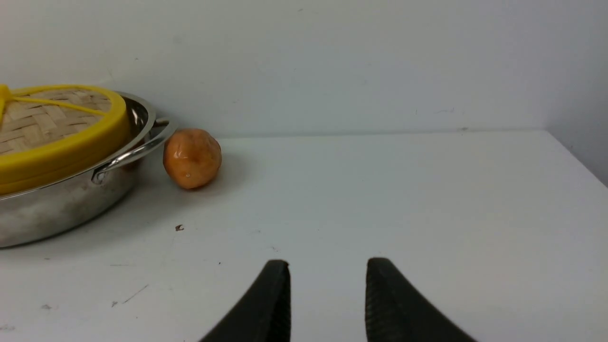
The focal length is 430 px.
<question>Pixel (147, 318) vs the pot at (57, 209): is the first one farther from the camera? (yes/no)</question>
<answer>No</answer>
<question>How far into the scene is pixel (213, 298), counting from the camera, in mm?</question>
<answer>Roughly 348 millimeters</answer>
<question>Estimate, in the real 3D scene, the distance from the pot at (57, 209) to pixel (213, 298). Answer in mm.</question>
<answer>Roughly 179 millimeters</answer>
<question>Which one's nearer, pixel (129, 156) or pixel (232, 106)?</question>
<answer>Pixel (129, 156)</answer>
<question>What's the distance to pixel (339, 256) from the camera position, in mm?</question>
<answer>Roughly 385 millimeters</answer>
<question>Compute the depth of pixel (422, 53) in camera coordinates. Answer in mm.</question>
<answer>Roughly 543 millimeters</answer>
<question>Depth of pixel (232, 63) from the viewer, in mm?</question>
<answer>Roughly 572 millimeters</answer>
